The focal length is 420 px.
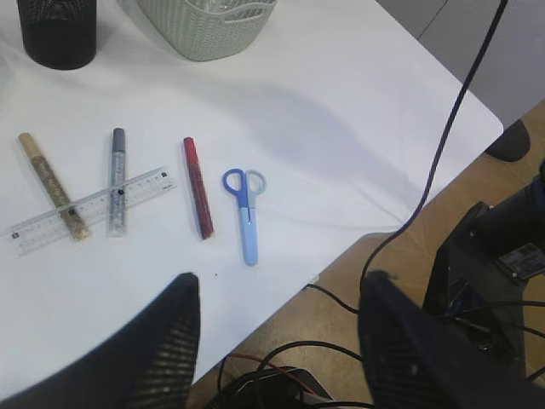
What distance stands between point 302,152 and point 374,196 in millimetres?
114

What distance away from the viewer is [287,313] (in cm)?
129.0

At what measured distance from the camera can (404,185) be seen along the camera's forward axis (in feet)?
1.975

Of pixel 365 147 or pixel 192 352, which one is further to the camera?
pixel 365 147

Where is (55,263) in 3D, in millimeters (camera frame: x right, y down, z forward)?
(-198, 66, 384)

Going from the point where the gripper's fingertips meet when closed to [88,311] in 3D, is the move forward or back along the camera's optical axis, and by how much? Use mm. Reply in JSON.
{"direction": "forward", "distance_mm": 254}

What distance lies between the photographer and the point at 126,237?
0.420 metres

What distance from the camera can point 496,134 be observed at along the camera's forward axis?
75.2 cm

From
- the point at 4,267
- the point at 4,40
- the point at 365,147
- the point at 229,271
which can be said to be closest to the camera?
the point at 4,267

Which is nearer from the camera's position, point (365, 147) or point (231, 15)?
point (231, 15)

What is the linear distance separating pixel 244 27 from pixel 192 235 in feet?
0.943

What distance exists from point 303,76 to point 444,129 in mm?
250

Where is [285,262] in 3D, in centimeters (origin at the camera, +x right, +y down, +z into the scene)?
(1.4, 8.0, 47.1)

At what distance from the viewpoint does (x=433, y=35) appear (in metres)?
1.310

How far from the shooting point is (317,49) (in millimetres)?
689

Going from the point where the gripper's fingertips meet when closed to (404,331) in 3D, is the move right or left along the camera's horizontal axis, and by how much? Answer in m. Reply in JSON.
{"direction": "right", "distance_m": 0.024}

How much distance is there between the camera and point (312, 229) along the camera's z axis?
1.660 ft

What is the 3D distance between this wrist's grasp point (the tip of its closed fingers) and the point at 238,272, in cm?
33.1

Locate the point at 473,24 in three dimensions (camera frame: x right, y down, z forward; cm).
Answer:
(57.0, -47.4, 120.4)

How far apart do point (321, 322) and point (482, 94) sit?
2.817 feet

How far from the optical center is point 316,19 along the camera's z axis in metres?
0.733

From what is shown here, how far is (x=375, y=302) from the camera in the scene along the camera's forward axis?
10.3 centimetres

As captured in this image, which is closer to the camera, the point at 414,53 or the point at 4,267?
the point at 4,267

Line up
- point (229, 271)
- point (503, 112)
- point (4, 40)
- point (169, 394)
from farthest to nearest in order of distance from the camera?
point (503, 112) → point (4, 40) → point (229, 271) → point (169, 394)

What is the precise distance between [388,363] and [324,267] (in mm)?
396

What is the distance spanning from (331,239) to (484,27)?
3.280ft

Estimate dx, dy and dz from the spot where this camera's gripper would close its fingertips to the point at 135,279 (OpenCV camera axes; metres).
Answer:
(-0.134, 0.053, 0.282)
